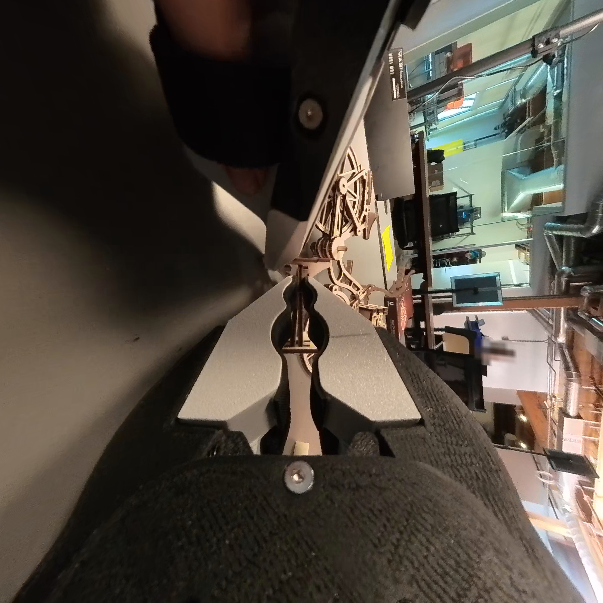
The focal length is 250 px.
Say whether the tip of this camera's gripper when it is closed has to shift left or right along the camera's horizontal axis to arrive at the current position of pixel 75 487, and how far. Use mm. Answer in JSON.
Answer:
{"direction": "left", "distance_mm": 62}

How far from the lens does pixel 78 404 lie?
2.84 inches

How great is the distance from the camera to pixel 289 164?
2.90 inches

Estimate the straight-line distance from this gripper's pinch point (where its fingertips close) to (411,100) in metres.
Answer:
0.686

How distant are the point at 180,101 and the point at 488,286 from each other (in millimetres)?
2271

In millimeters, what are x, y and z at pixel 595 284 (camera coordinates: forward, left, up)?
(4046, -4704, 279)

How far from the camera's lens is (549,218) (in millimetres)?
4481

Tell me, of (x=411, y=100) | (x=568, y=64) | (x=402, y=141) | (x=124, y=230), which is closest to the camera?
(x=124, y=230)

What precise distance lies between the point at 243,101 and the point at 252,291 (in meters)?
0.089

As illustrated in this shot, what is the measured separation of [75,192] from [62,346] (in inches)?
1.77

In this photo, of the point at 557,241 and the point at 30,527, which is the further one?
the point at 557,241

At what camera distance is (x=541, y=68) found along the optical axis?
437.1 centimetres

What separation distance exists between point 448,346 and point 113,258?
2.898m

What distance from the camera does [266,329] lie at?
0.094m

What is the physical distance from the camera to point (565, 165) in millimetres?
3583

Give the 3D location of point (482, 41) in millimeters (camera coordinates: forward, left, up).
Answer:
(4034, -2892, 4139)

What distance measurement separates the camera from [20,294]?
2.50 inches

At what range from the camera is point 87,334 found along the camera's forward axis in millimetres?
75

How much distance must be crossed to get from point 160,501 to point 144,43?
0.481 ft

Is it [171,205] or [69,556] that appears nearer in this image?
[69,556]

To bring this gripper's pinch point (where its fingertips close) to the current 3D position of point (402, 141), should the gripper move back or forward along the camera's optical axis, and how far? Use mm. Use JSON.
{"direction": "forward", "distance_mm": 344}

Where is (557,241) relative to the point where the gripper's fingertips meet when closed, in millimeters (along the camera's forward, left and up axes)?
(4258, -4461, 1041)

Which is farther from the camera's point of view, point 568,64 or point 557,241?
point 557,241

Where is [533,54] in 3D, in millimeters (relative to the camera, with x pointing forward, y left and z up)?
(489, -449, 478)

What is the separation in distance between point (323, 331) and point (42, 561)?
0.097 metres

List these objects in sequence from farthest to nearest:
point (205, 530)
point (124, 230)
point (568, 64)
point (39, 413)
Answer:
point (568, 64)
point (124, 230)
point (39, 413)
point (205, 530)

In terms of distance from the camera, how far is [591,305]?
389.7 centimetres
